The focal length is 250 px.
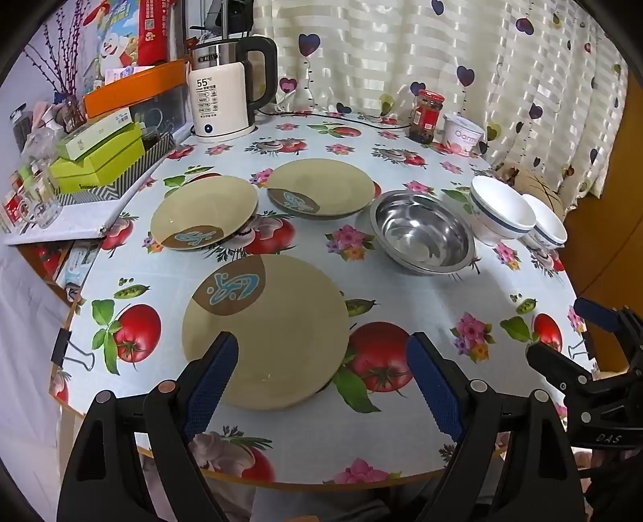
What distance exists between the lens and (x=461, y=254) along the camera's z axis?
244mm

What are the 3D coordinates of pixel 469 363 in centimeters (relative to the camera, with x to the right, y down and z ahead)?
(14.6, 9.2, 19.6)

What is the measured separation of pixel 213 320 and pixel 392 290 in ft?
0.582

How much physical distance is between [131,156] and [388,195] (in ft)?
1.666

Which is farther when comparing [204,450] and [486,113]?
[486,113]

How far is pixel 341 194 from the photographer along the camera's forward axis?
329 millimetres

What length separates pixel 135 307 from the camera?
21.4cm

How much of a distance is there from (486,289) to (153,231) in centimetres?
41.8

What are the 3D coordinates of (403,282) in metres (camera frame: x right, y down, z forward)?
(0.089, 0.014, 0.253)

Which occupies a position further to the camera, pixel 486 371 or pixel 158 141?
pixel 158 141

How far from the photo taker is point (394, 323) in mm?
223

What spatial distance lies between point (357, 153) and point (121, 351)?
1.573ft

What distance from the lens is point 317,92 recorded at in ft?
1.753

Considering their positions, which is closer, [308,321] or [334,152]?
[308,321]

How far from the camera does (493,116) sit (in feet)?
1.705

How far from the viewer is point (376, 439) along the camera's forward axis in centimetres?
15.7

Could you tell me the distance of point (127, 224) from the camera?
0.954 ft

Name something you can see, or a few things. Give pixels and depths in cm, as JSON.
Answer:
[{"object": "steel bowl", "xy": [422, 233], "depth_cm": 29.7}, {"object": "kettle", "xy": [225, 92], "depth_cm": 37.9}, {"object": "dark jar", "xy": [426, 117], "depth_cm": 45.7}, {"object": "yogurt tub", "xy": [462, 135], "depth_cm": 46.1}]
